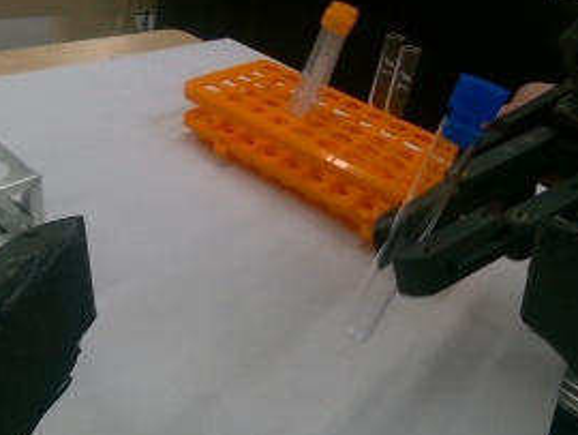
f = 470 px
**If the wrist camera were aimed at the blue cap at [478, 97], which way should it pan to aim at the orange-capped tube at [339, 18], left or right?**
Left.

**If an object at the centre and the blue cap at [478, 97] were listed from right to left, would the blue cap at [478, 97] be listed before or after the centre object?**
Before.

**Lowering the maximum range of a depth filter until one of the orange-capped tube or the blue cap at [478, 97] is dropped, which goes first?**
The orange-capped tube.

